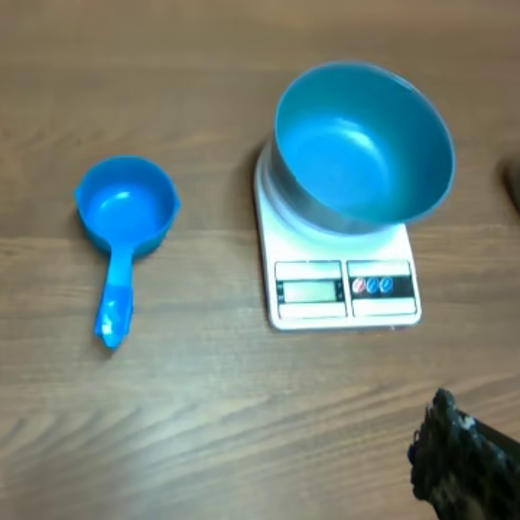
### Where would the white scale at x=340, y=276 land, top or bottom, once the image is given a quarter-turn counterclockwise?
top

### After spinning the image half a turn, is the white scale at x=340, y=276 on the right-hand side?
no

